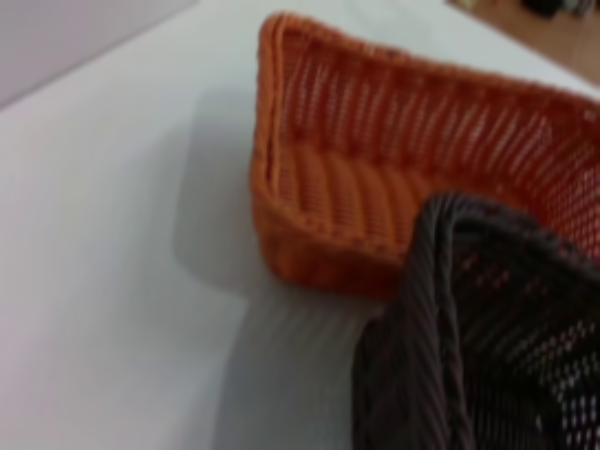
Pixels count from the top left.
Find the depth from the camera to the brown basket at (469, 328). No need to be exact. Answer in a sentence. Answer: In camera coordinates, the brown basket at (469, 328) has a depth of 35 cm.
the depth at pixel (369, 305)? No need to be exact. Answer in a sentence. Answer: The distance between the camera and pixel (369, 305) comes out to 39 cm.
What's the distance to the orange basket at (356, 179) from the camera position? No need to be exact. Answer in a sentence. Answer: In this image, the depth of the orange basket at (356, 179) is roughly 45 cm.
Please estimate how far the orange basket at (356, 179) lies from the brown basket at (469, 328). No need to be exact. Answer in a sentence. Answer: A string stretched from the orange basket at (356, 179) to the brown basket at (469, 328) would measure 15 cm.
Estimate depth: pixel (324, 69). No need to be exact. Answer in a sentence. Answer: Pixel (324, 69) is at a depth of 44 cm.
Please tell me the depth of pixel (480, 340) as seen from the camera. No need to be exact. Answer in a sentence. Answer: In camera coordinates, pixel (480, 340) has a depth of 36 cm.
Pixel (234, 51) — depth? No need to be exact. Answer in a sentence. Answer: Relative to the camera, pixel (234, 51) sits at a depth of 54 cm.
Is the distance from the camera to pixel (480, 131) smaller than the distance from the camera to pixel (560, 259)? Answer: no
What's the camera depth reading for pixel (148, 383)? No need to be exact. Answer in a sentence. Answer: Relative to the camera, pixel (148, 383) sits at a depth of 32 cm.
